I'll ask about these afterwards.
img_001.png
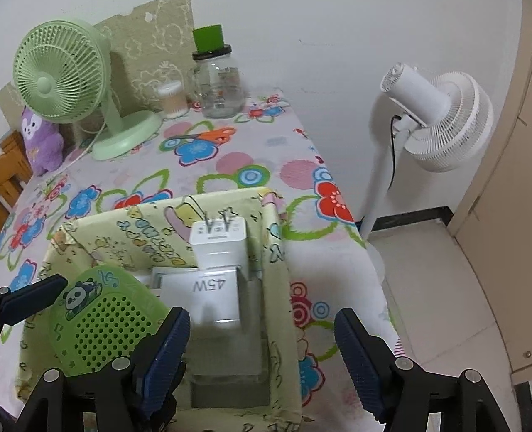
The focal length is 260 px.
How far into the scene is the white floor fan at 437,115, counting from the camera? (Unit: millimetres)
456 mm
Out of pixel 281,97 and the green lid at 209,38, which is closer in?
the green lid at 209,38
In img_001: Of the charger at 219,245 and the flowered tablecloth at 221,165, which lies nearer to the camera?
the charger
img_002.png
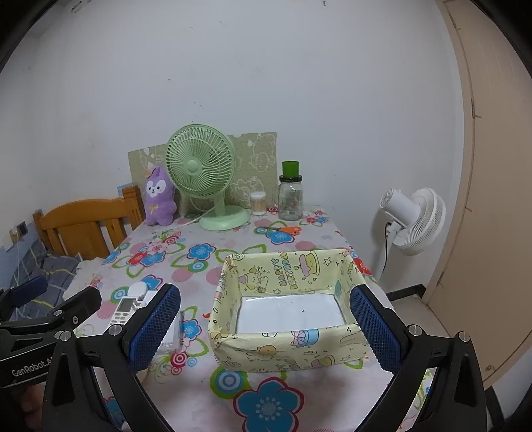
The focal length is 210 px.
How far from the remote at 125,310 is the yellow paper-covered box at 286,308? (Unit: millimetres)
291 mm
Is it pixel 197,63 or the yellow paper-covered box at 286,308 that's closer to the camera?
the yellow paper-covered box at 286,308
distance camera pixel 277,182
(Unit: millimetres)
749 mm
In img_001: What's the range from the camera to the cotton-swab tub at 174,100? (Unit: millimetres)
482 mm
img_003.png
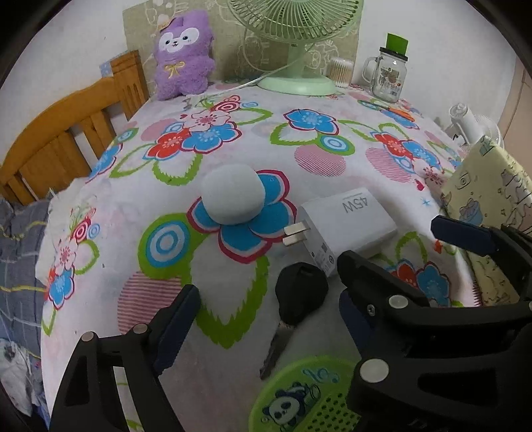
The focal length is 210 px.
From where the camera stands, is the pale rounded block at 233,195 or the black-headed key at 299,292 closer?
the black-headed key
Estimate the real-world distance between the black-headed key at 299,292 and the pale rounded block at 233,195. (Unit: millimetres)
79 mm
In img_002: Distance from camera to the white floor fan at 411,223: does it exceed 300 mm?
yes
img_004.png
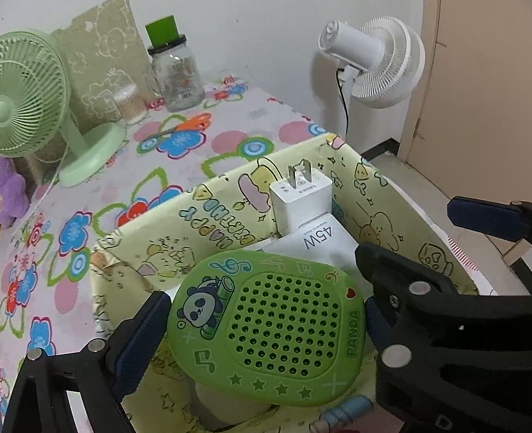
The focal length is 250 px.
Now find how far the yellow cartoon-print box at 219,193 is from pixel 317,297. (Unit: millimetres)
91 mm
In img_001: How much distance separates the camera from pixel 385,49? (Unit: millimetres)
513 mm
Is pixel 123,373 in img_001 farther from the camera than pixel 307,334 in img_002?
no
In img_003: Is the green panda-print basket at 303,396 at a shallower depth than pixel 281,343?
yes
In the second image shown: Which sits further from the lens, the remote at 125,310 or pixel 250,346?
the remote at 125,310
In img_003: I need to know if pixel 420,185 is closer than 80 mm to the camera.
no
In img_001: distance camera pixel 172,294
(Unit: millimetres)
159 mm
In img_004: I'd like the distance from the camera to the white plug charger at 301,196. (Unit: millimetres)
161 mm
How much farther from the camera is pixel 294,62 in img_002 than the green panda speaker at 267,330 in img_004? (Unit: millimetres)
454 mm
